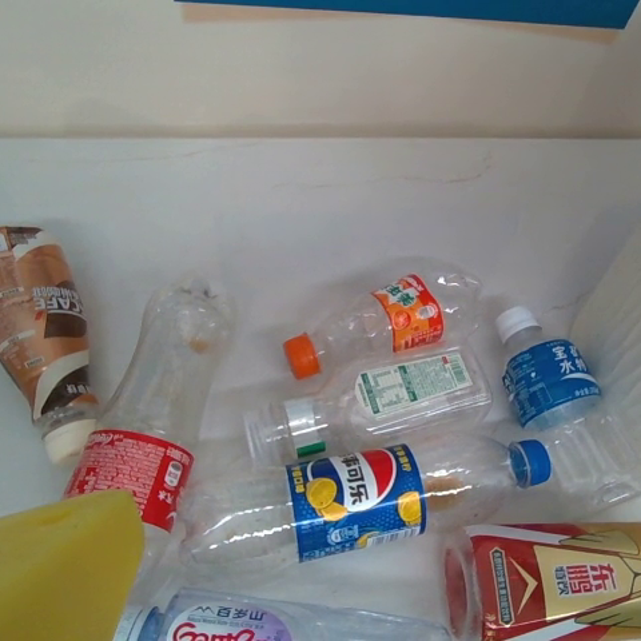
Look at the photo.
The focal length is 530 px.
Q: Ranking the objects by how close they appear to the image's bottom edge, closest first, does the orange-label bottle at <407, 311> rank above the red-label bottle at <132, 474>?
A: no
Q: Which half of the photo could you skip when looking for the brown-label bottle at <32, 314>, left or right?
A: right
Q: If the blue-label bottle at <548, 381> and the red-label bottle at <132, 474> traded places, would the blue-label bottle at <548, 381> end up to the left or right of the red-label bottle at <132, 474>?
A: left
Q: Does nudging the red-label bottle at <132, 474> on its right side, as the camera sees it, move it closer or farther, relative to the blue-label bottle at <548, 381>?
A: farther
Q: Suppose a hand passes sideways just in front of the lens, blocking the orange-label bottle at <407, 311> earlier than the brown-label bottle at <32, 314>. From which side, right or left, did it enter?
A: right
